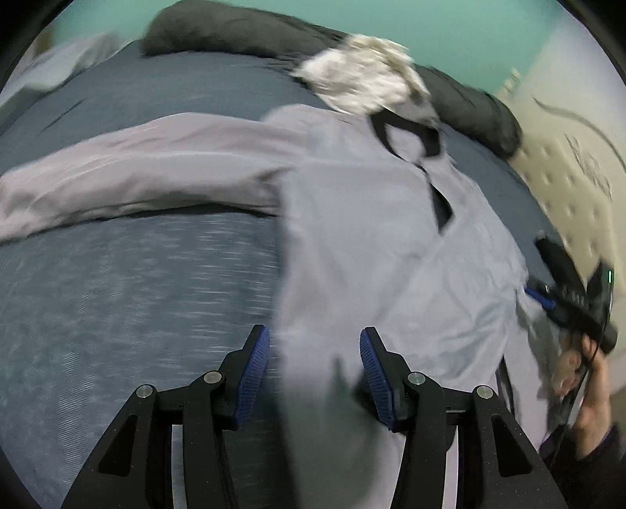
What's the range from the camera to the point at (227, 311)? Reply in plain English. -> Close to 18.5cm.
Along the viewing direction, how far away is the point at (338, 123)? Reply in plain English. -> 37.2cm from the camera.
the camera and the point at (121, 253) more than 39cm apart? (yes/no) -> No
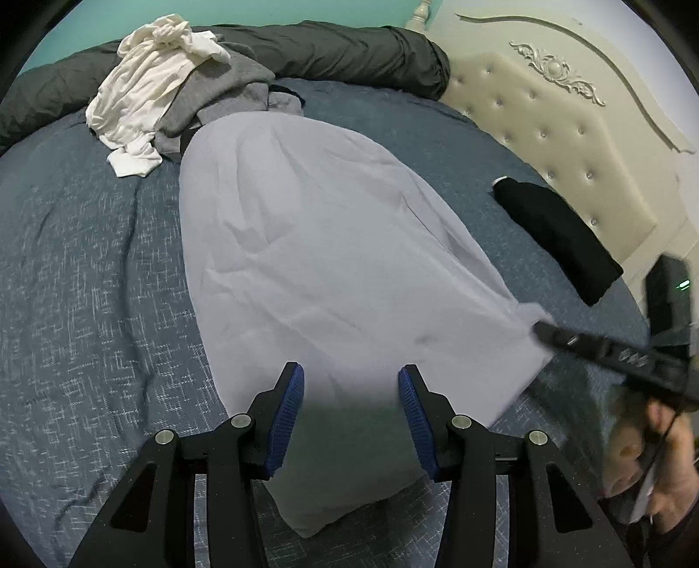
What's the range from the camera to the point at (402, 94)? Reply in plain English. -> Close to 76.1cm.
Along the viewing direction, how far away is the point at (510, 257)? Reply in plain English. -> 34.9cm from the camera.
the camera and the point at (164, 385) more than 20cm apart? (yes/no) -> No
